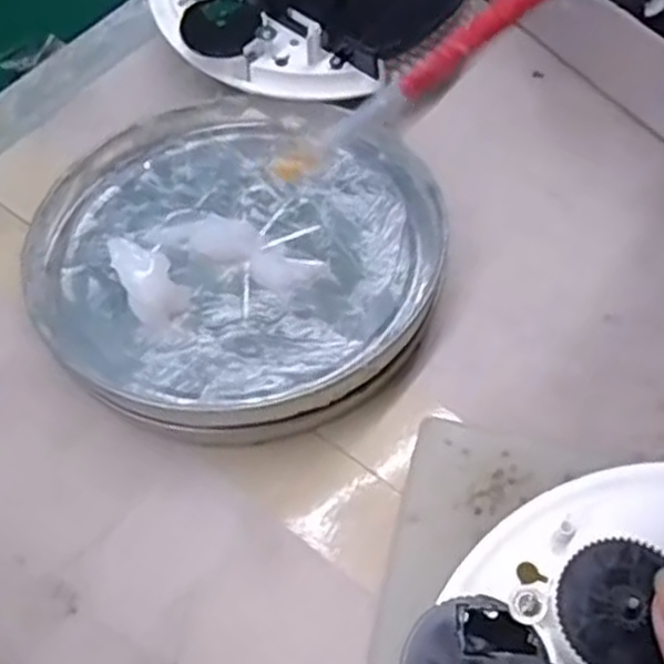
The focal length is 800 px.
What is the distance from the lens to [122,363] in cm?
23.9

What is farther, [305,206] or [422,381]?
[305,206]

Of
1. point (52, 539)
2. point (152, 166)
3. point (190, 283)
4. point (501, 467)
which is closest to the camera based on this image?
point (501, 467)

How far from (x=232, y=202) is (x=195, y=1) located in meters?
0.08

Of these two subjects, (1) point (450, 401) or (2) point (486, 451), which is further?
(1) point (450, 401)

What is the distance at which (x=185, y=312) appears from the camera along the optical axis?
9.82 inches

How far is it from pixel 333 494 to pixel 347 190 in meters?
0.11

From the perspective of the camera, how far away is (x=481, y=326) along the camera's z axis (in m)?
0.26

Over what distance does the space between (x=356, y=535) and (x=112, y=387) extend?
8.1 cm

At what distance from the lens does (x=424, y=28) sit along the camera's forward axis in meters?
0.28

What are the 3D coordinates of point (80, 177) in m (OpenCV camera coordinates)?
(-0.086, -0.053, 0.276)

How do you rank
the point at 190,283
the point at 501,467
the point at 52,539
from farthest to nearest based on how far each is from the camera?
the point at 190,283 > the point at 52,539 > the point at 501,467

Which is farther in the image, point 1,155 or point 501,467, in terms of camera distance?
point 1,155

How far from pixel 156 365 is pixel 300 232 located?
6.6 cm

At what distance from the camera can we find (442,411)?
9.50 inches

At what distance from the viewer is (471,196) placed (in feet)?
0.93

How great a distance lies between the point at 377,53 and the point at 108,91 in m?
0.11

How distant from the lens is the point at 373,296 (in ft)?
0.82

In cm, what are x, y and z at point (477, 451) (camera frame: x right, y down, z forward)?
(3.7, 3.0, 20.4)

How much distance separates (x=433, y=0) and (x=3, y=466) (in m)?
0.21

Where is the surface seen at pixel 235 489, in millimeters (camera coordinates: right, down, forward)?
(-27, 45, 232)

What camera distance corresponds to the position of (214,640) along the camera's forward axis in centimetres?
21.3

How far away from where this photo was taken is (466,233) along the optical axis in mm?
274
